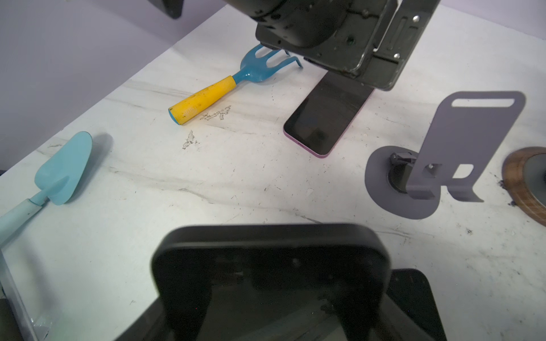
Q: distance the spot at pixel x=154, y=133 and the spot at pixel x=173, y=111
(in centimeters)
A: 4.9 centimeters
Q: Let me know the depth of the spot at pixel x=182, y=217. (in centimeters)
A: 22.8 centimeters
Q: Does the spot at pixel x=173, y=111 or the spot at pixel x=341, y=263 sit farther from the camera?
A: The spot at pixel x=173, y=111
